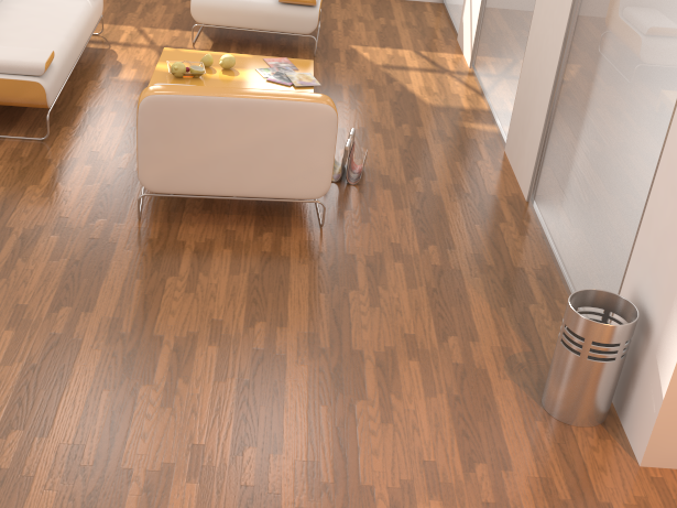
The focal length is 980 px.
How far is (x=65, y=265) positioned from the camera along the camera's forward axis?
4.26 meters

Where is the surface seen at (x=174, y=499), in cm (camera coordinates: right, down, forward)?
(-52, 78, 305)

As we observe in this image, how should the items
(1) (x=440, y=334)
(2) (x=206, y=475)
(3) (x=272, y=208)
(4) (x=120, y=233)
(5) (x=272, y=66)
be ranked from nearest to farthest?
(2) (x=206, y=475) < (1) (x=440, y=334) < (4) (x=120, y=233) < (3) (x=272, y=208) < (5) (x=272, y=66)

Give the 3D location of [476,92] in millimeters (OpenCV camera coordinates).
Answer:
(943, -1109, 6855)

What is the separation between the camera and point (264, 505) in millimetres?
3077

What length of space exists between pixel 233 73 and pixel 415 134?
1222 mm

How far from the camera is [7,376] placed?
3.52 meters

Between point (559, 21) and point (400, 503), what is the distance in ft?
9.38

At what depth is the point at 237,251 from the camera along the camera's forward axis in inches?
178

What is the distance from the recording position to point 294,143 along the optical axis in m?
4.55

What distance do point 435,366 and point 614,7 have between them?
5.67 feet

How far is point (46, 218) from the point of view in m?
4.61

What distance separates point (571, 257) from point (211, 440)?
79.5 inches

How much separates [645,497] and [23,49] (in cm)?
399

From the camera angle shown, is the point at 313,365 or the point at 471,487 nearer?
the point at 471,487

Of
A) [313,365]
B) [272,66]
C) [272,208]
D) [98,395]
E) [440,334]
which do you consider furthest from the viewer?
[272,66]

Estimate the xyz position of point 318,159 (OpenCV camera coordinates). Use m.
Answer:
(-0.09, -0.44, 4.60)

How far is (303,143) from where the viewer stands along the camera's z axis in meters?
4.55

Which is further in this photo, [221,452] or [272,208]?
[272,208]

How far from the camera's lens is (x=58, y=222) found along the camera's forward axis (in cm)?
460

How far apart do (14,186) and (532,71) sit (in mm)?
2831

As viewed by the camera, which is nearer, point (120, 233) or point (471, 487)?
point (471, 487)

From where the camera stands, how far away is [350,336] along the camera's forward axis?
399cm
